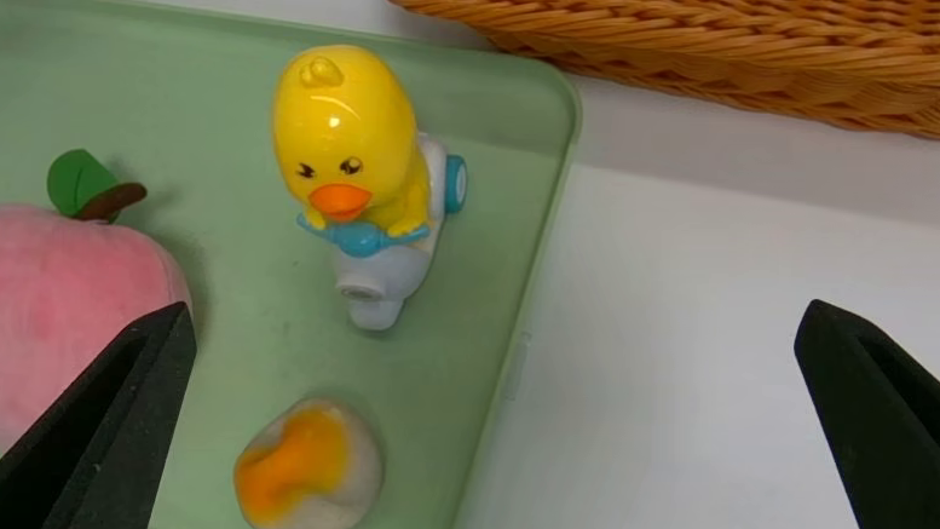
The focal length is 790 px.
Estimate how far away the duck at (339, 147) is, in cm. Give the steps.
Real size ≈ 5.1 cm
Edge pixels: (278, 162), (417, 129)
Size in pixels = √((417 − 278)² + (162 − 129)²) = 143 px
Distance from the camera = focal length × real size ÷ size in pixels = 790 × 5.1 ÷ 143 = 28.2 cm
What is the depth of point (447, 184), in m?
0.35
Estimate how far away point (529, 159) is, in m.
0.37
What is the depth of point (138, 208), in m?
0.41
